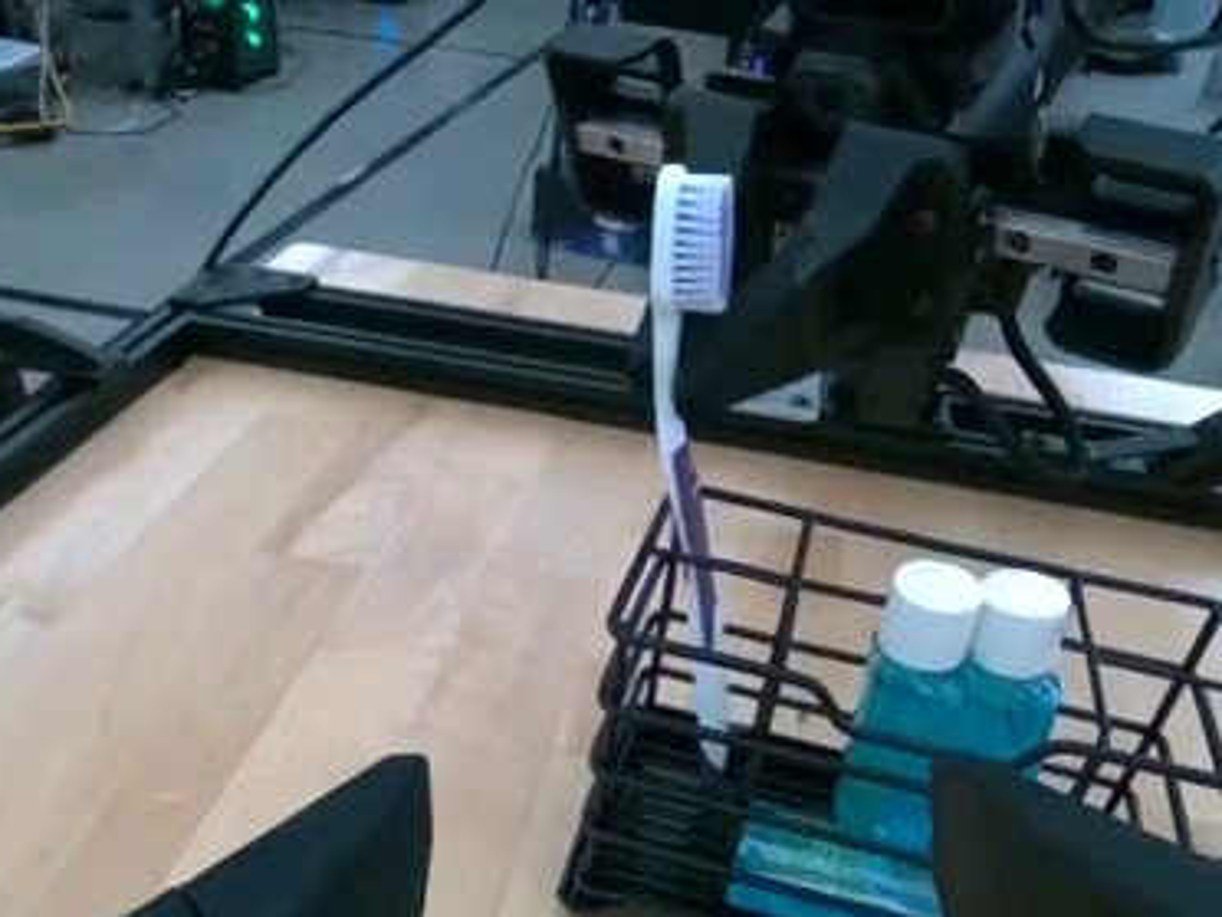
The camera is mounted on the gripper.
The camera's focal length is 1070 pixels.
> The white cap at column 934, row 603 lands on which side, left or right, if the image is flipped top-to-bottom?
right
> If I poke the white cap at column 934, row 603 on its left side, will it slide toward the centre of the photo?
no
